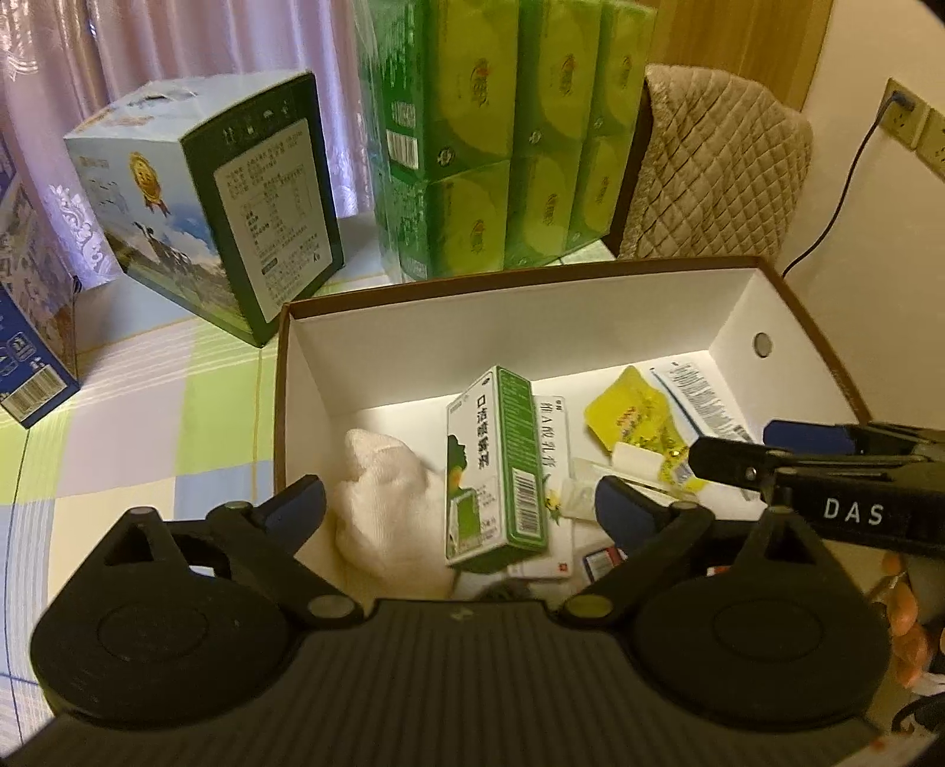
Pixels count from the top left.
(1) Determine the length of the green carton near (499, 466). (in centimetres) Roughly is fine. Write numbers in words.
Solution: Twelve centimetres.
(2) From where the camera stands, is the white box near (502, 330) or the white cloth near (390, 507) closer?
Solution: The white cloth.
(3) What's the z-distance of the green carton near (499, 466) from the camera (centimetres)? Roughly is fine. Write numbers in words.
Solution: Twenty-three centimetres.
